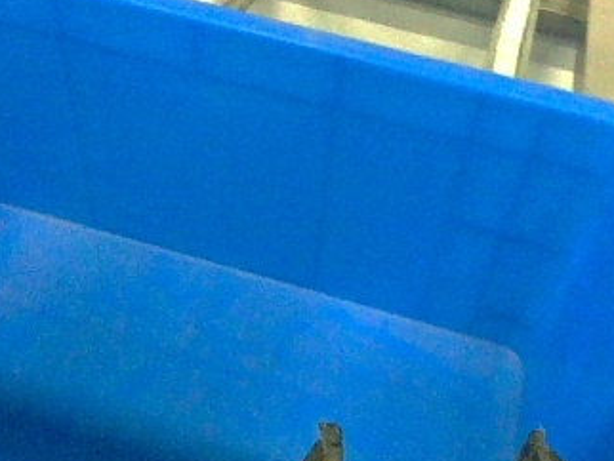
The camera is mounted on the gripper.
Estimate depth: the surface at (214, 80). In inches, please. Roughly is fine.
14

Please report the distance between the lens and the surface at (361, 221). In inches, please. Roughly is fine.
16

Now find how far the surface at (67, 191) is from the surface at (214, 80). In inches, please. Roughly is fine.
5

Not the pixel distance, the real one: how far is the surface at (8, 199) from the surface at (523, 40) (inches)? Roughly is fine.
21

How far away from the viewer does the surface at (35, 153) sit (inches)? Roughly is fine.
17

Please estimate how far the surface at (35, 153) lies from the surface at (199, 267). In inches, please. Roughly is fine.
4

How far is the surface at (8, 199) from me, looking through this camera (inches)? Roughly is fine.
19

Give me the range from the camera to the surface at (67, 191). In inches, please. Roughly is fine.
18

